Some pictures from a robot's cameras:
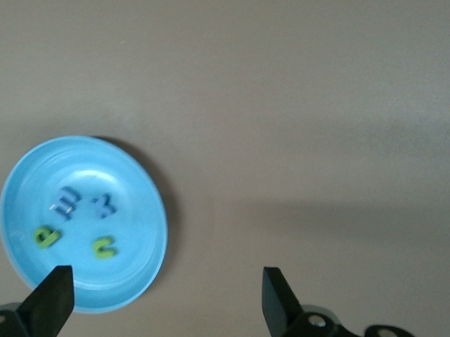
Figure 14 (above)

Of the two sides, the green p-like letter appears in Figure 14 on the left.
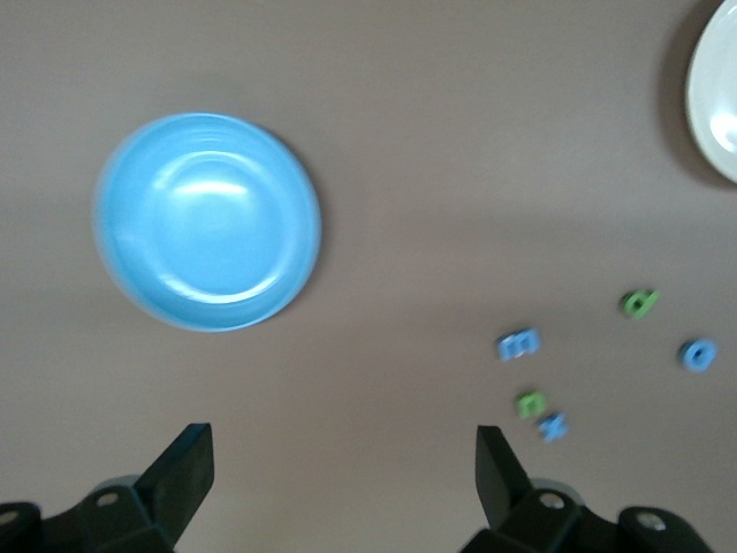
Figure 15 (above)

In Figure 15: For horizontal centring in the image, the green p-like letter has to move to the left.
